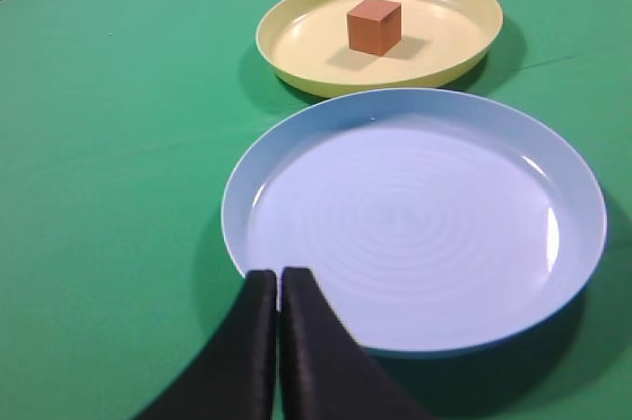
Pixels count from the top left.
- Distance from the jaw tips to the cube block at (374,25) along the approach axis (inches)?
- 13.9 in
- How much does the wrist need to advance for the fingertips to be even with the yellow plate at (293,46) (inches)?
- 15.4 in
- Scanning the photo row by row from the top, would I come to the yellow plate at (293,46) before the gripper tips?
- yes
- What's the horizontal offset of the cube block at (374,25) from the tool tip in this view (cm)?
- 7.8 cm to the right
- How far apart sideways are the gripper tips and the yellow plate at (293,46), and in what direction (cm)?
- 1.5 cm to the right
